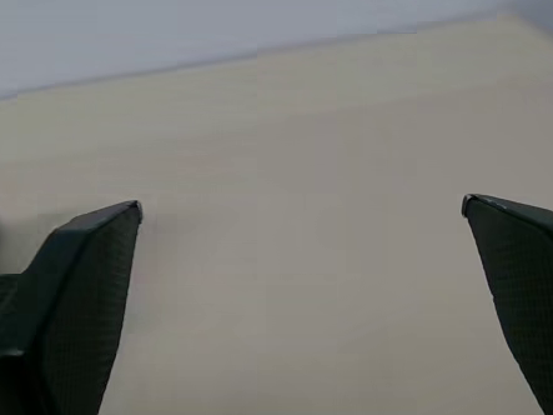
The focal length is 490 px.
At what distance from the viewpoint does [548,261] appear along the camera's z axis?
0.08 m

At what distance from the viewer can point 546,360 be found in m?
0.08

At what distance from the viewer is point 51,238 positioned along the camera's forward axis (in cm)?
7.6

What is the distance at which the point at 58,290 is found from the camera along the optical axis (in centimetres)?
6.5

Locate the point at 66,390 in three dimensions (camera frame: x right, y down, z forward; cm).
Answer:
(-2.9, 2.5, 6.7)

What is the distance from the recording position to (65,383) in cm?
6.7

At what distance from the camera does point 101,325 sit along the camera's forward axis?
0.08 meters

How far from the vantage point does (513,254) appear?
3.47 inches

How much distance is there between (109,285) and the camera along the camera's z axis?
84mm

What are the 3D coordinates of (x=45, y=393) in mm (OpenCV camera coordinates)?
(-30, 24, 63)

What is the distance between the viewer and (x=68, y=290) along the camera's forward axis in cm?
6.7

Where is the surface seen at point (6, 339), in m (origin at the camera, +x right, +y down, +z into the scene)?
(-0.032, 0.016, 0.058)
